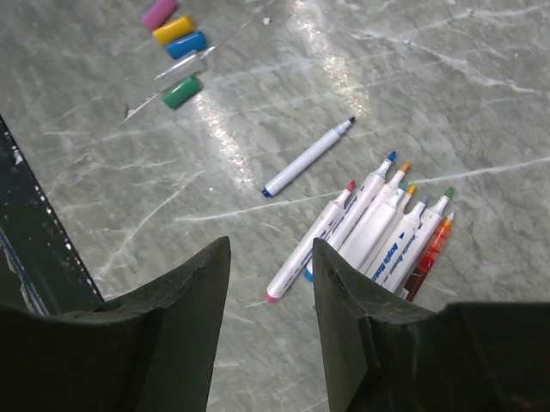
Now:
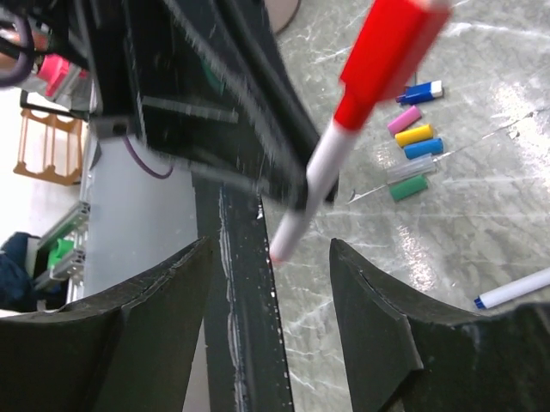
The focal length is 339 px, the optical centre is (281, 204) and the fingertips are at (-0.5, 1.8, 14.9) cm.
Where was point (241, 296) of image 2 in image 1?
[29, 261]
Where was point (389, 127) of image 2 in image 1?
[145, 21]
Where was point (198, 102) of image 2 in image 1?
out of view
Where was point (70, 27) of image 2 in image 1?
out of view
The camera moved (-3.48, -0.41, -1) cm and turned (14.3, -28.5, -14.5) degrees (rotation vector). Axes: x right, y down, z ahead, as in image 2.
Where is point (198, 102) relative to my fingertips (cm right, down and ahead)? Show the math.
Same point in image 1: out of view, so can't triangulate
Depth by eye ~ 13.3 cm
Right of the camera = (x - centre x) * depth / focal length = (198 - 281) * 13.3 / 339 = -3.3 cm
Down from the camera = (y - centre y) * depth / focal length = (102 - 204) * 13.3 / 339 = -4.0 cm
Offset = (right, down, depth) - fingertips = (-3.3, -4.0, 13.3) - (-0.5, 1.8, 14.9) = (-2.8, -5.8, -1.6) cm
If I closed now, would that point be between the fingertips? no
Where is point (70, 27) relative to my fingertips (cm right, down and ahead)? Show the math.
Same point in image 1: out of view, so can't triangulate
Depth by eye ~ 18.3 cm
Right of the camera ~ -11.6 cm
Down from the camera ~ -9.7 cm
Offset = (right, down, depth) - fingertips = (-11.6, -9.7, 18.3) - (-0.5, 1.8, 14.9) = (-11.1, -11.5, 3.4) cm
If I closed now, would that point be between the fingertips? no
